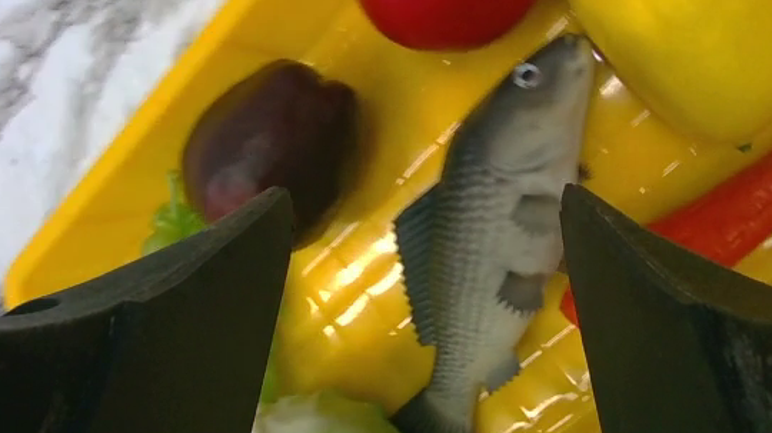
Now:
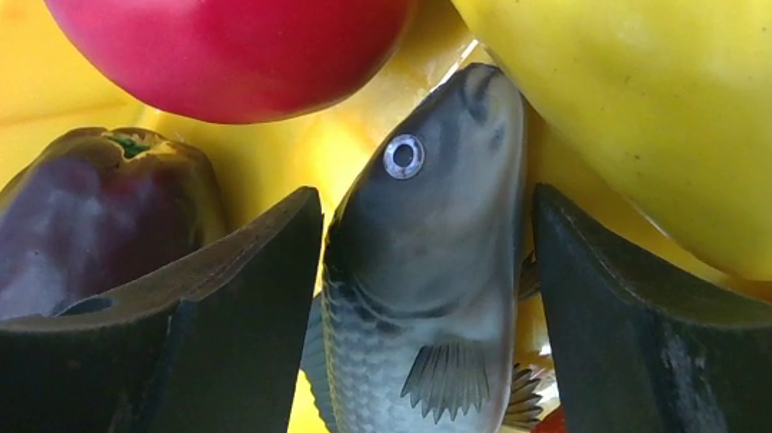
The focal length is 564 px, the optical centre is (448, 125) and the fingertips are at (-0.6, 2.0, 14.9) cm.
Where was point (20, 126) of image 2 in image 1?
[248, 52]
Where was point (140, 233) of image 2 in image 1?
[334, 122]
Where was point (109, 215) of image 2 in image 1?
[320, 105]
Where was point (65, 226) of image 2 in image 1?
[293, 107]
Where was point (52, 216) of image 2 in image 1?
[285, 100]
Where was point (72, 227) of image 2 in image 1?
[297, 108]
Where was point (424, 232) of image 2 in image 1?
[535, 118]
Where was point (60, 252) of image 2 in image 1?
[289, 122]
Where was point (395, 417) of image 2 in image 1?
[497, 244]
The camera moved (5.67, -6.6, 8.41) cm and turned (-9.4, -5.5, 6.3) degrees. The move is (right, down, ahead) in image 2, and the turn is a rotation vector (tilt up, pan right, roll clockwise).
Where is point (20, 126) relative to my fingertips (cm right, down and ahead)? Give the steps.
In image 1: (248, 52)
Lens distortion: small
Corrected for the turn = (248, 52) rotated by (9.4, 5.5, -6.3) degrees = (290, -21)
Shift in x = 290 − 20 = 270 px
Pixels from centre = 290 − 448 = -158 px
Depth = (focal length × move right − pixels from centre × move ahead) ÷ shift = (564 × 5.67 − (-158) × 8.41) ÷ 270 = (3197.88 − (-1328.78)) ÷ 270 = 4526.66 ÷ 270 = 16.8 cm
Right of the camera ≈ -13.0 cm
Down from the camera ≈ 0.0 cm
From the fingertips = (right, down, depth) − fingertips = (-13.0, 0.0, 16.8) − (-0.6, 2.0, 14.9) = (-12.4, -2.0, 1.9) cm
Between the fingers? no
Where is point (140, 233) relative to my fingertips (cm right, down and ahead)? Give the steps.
In image 1: (334, 122)
Lens distortion: small
Corrected for the turn = (334, 122) rotated by (9.4, 5.5, -6.3) degrees = (384, 39)
Shift in x = 384 − 140 = 244 px
Pixels from centre = 384 − 448 = -64 px
Depth = (focal length × move right − pixels from centre × move ahead) ÷ shift = (564 × 5.67 − (-64) × 8.41) ÷ 244 = (3197.88 − (-538.24)) ÷ 244 = 3736.12 ÷ 244 = 15.3 cm
Right of the camera ≈ -8.5 cm
Down from the camera ≈ 3.0 cm
From the fingertips = (right, down, depth) − fingertips = (-8.5, 3.0, 15.3) − (-0.6, 2.0, 14.9) = (-7.9, 1.0, 0.4) cm
Between the fingers? no
